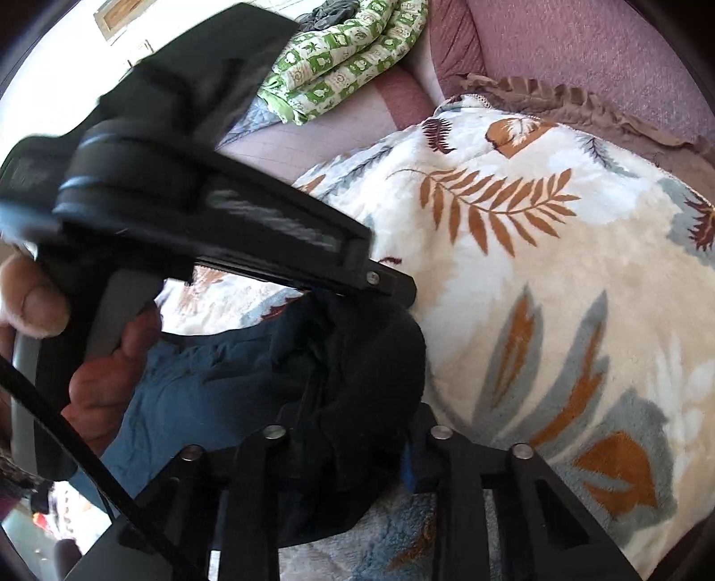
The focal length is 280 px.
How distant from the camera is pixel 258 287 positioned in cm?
26.0

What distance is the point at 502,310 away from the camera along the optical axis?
0.124m

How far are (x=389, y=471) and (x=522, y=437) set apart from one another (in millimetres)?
54

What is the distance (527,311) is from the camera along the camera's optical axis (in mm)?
116

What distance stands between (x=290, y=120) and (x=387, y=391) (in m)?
0.525

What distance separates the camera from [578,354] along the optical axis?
8.8 centimetres

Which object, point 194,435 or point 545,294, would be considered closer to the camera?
point 545,294

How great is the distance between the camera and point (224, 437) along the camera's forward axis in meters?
0.131

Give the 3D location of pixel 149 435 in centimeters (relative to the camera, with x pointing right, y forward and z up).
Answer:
(-17.7, 17.1, -11.1)

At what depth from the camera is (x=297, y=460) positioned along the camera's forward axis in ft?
0.243

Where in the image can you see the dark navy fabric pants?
[214, 384]

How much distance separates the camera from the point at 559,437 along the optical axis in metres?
0.074

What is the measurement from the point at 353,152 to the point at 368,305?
1.556ft

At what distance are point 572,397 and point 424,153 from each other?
285 millimetres

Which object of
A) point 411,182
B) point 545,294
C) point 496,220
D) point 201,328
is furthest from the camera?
point 201,328

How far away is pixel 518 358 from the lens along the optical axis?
0.342 ft

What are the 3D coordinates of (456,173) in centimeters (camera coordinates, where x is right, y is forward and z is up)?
(10.7, 24.4, 13.8)

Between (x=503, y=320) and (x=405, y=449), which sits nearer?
(x=405, y=449)
